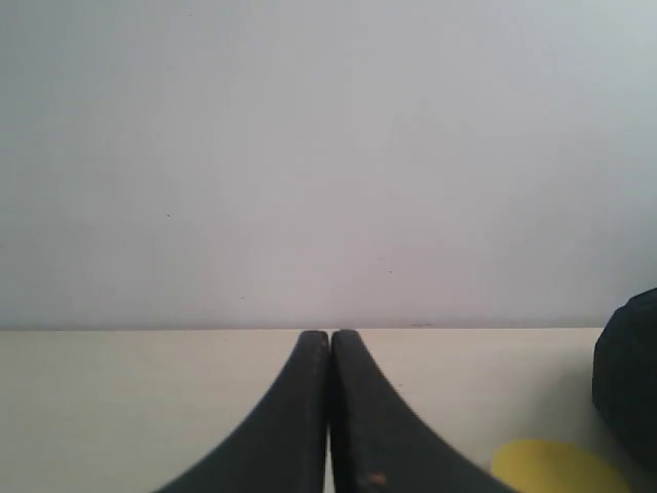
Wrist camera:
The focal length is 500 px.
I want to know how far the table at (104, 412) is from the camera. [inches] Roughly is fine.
About 21 inches from the camera.

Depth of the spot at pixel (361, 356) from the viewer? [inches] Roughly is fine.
Looks like 4 inches.

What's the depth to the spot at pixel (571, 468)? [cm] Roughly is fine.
Its depth is about 44 centimeters.

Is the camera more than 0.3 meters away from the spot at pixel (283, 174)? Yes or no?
yes

